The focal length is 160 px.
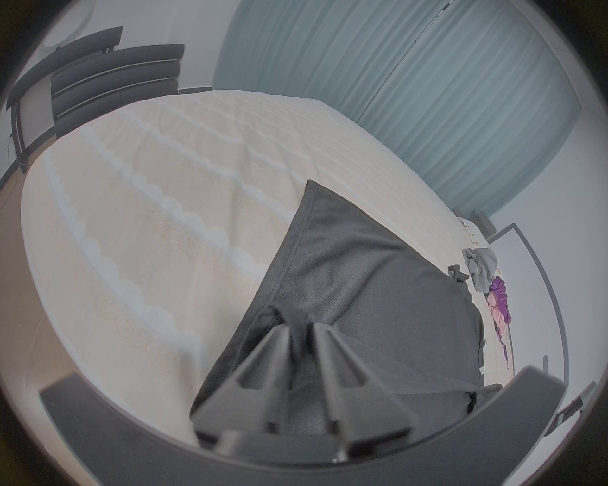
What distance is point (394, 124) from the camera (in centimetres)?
107.6

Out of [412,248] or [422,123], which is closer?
[412,248]

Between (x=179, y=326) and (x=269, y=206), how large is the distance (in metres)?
0.142

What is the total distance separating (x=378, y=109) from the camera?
3.403ft

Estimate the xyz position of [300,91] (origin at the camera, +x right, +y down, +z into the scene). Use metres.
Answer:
(-0.032, -1.363, 1.149)

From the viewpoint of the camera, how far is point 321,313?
13.2 centimetres

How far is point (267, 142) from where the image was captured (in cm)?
25.7

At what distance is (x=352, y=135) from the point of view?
2.041ft

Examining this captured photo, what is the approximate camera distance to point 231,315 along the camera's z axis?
10.8 cm

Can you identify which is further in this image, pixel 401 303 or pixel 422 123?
pixel 422 123

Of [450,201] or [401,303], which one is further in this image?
[450,201]

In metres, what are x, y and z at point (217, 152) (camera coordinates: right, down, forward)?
(-0.117, -0.124, 0.189)

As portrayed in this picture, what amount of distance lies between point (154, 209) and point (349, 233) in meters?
0.213

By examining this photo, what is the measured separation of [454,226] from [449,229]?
0.241 m

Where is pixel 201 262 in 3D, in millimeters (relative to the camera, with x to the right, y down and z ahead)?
(-80, 15, 116)

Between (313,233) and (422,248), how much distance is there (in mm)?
287

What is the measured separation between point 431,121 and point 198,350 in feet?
5.773

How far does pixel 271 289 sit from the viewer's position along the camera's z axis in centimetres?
13.0

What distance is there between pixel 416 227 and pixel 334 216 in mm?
292

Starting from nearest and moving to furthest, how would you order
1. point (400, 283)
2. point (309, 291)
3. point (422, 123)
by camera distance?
point (309, 291) < point (400, 283) < point (422, 123)

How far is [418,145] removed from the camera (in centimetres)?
110.3

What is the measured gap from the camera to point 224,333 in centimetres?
9.9

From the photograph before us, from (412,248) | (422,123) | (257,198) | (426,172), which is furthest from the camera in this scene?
(426,172)
